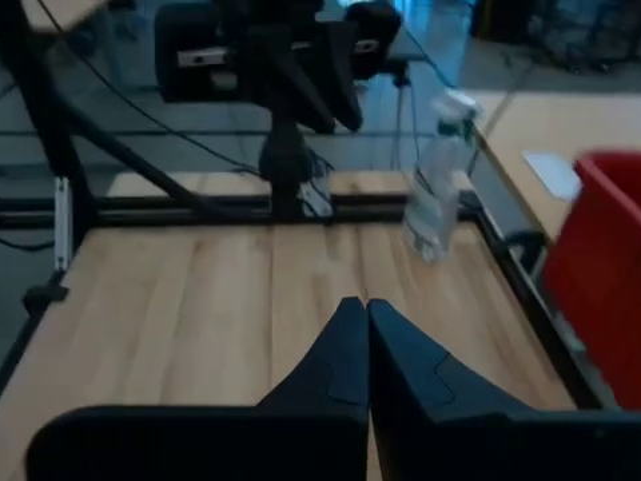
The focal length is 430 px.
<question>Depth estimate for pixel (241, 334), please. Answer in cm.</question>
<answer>62.4</answer>
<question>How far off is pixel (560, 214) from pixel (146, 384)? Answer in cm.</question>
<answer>77.7</answer>
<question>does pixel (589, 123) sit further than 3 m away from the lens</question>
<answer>No.</answer>
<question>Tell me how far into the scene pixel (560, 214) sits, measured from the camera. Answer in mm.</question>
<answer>836</answer>
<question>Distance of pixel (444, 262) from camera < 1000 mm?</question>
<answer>Yes.</answer>
